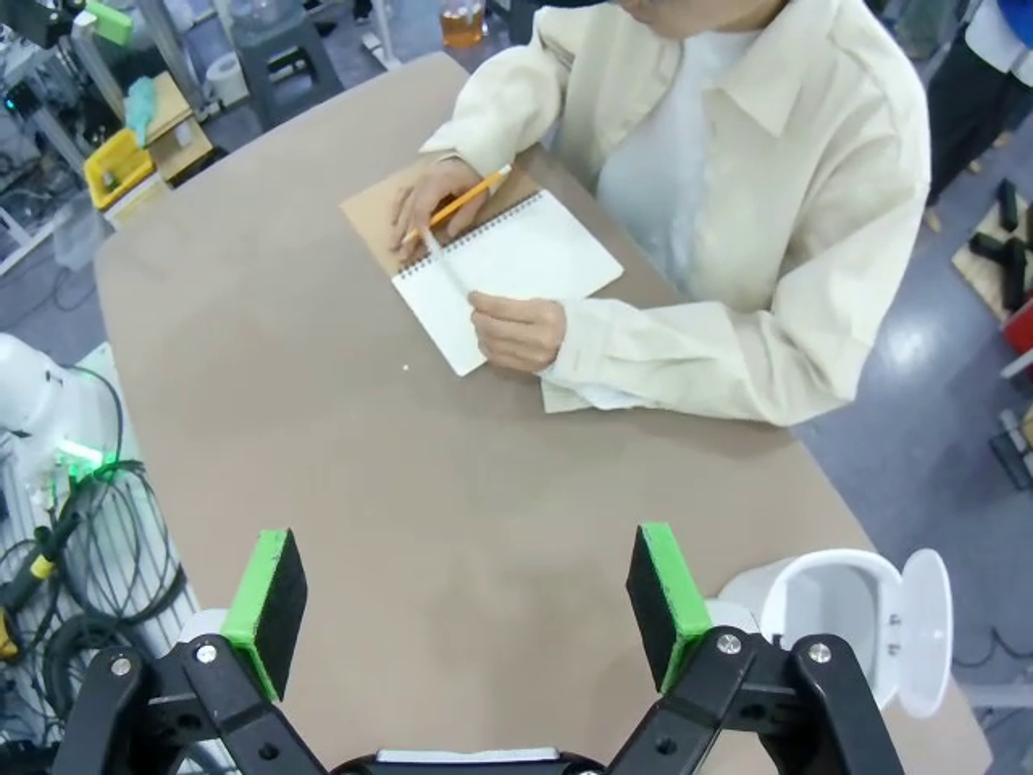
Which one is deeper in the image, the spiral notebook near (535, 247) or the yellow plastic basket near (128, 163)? the yellow plastic basket
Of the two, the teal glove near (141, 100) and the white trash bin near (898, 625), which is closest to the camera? the white trash bin
